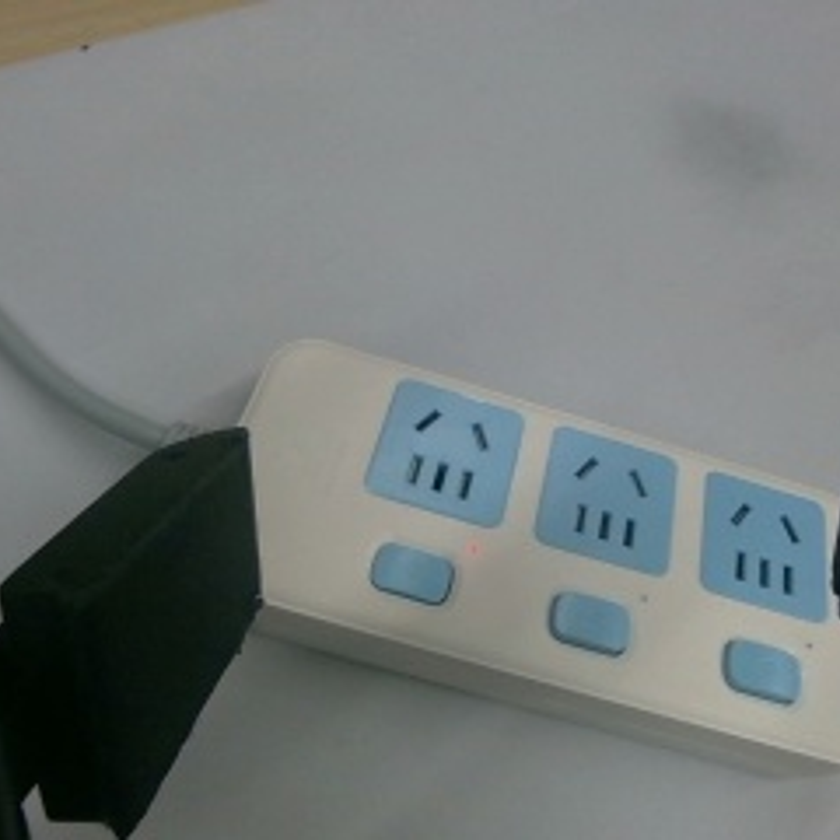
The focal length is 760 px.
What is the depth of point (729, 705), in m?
0.17
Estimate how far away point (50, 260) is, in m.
0.23
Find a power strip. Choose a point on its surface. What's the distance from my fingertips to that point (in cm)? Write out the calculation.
Where the fingertips would meet: at (548, 463), depth ≈ 11.2 cm
Power strip: at (575, 568), depth ≈ 17.8 cm
Ahead = object depth - fingertip depth = 17.8 - 11.2 = 6.6 cm
Right of the fingertips ≈ 1.3 cm
Down from the fingertips ≈ 2.9 cm
Distance = sqrt(ahead^2 + right^2 + down^2) = sqrt(6.6^2 + 1.3^2 + 2.9^2) = 7.3 cm
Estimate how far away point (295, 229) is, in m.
0.25
